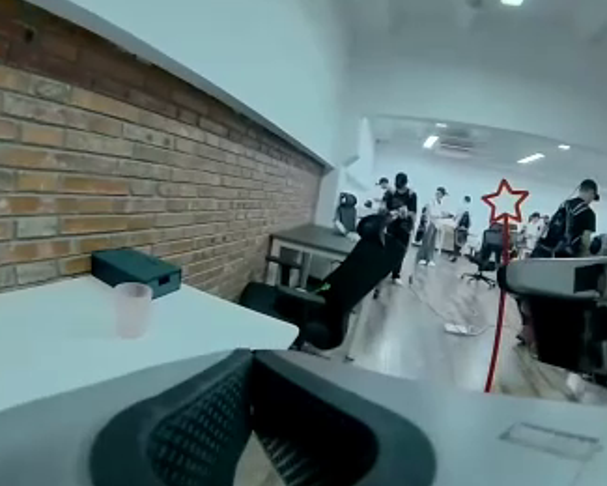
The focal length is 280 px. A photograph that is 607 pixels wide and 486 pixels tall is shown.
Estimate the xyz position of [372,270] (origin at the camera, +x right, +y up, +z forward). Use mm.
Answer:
(365, -144, 1513)

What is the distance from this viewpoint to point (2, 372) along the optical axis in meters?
0.275

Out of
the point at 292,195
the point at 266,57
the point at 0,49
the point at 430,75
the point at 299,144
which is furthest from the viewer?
the point at 430,75

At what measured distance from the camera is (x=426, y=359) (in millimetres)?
2189

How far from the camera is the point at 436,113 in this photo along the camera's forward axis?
2.870 m

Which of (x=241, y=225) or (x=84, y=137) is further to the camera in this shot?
(x=241, y=225)

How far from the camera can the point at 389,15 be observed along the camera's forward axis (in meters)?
2.531

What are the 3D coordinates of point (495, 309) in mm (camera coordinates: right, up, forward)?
(2683, -937, 3689)

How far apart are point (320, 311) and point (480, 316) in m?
2.791

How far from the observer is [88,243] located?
0.673m

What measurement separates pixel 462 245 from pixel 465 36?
12.840ft

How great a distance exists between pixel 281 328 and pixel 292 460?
643mm

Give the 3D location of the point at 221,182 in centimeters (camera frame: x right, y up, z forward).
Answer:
(-39.0, 29.2, 129.0)

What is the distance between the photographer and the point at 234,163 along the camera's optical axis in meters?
1.365

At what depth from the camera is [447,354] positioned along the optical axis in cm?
233.7

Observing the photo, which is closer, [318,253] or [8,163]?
[8,163]

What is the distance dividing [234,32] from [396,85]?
264.0 cm

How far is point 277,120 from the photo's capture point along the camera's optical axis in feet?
4.690

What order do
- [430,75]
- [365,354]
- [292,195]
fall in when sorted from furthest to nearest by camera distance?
1. [430,75]
2. [292,195]
3. [365,354]

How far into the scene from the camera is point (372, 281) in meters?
1.490

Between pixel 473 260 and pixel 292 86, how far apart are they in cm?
493.9

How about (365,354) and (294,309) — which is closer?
(294,309)

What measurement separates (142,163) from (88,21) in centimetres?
47.1
